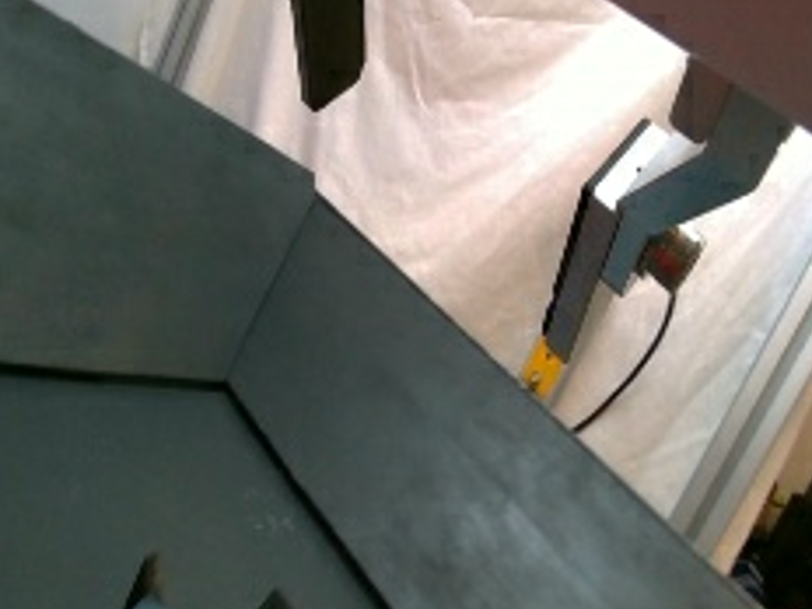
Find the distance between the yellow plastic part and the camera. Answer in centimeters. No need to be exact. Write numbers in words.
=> Fifty-seven centimetres.
